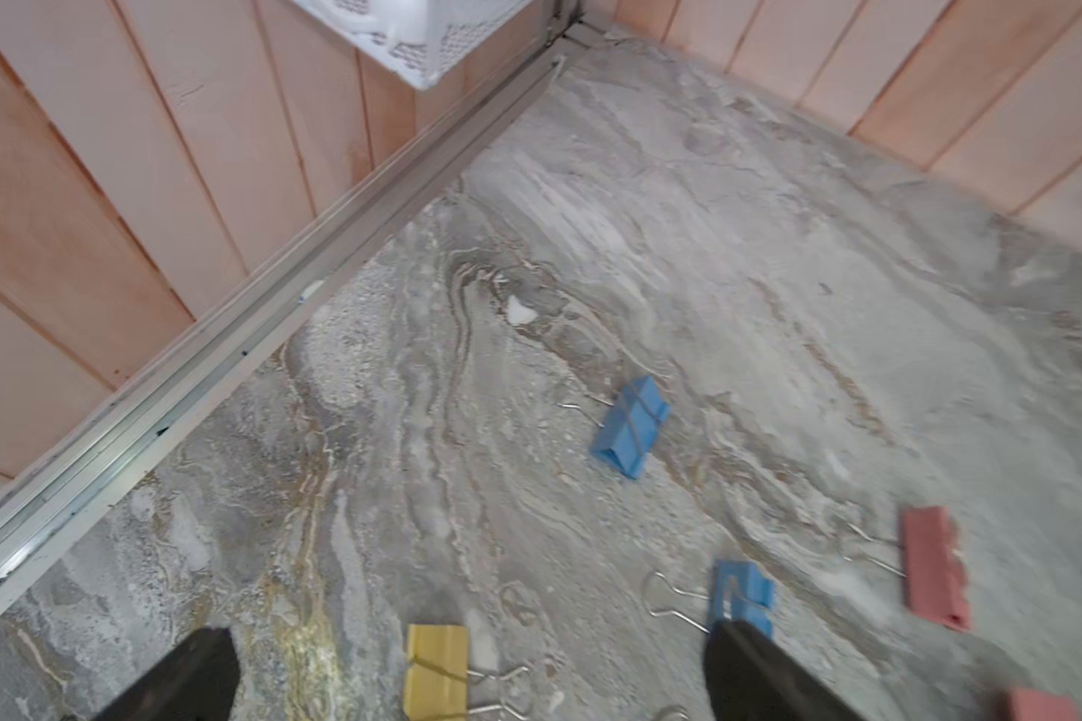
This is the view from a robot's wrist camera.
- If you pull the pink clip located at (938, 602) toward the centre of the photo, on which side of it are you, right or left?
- left
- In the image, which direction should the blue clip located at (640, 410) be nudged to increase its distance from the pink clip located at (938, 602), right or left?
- left
